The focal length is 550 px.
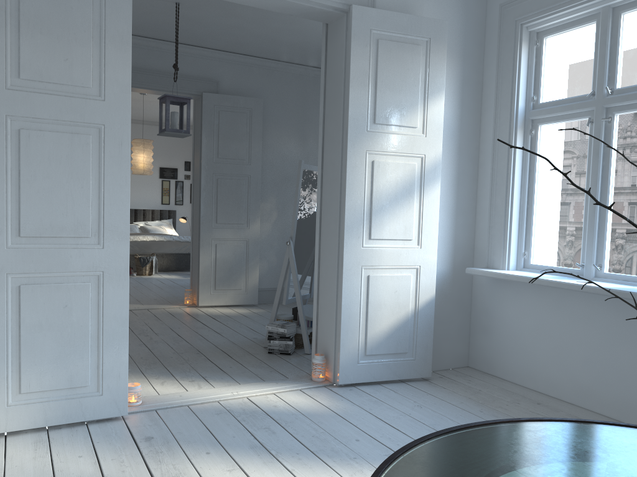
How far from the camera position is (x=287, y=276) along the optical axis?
433cm

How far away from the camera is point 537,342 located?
3.52m

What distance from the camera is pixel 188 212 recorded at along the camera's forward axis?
38.3 ft

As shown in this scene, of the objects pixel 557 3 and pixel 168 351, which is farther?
pixel 168 351

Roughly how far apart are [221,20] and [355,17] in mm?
2155

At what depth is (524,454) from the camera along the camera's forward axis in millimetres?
1394

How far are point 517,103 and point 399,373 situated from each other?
1.93 meters

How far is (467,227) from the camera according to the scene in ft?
13.0

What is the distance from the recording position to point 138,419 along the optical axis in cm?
284

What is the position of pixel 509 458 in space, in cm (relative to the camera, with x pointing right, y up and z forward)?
(47, -52, 137)

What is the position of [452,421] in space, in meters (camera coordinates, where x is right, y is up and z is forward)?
(0.72, -0.93, 2.95)

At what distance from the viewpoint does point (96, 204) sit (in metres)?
2.70

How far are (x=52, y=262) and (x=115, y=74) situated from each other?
0.96m

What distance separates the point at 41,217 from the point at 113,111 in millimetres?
610

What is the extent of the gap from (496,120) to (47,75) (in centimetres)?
273

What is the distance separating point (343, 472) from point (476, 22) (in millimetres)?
3123

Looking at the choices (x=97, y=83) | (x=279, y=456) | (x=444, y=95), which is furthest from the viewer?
(x=444, y=95)

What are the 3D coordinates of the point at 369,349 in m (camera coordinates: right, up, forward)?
(0.32, -0.64, 3.51)

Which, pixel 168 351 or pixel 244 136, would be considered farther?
pixel 244 136

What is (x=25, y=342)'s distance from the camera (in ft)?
8.48

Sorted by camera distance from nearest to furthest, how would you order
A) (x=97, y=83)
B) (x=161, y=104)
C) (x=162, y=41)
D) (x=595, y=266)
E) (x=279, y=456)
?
(x=279, y=456) → (x=97, y=83) → (x=595, y=266) → (x=161, y=104) → (x=162, y=41)

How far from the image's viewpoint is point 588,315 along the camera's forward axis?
10.5 ft

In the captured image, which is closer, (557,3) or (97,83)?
(97,83)
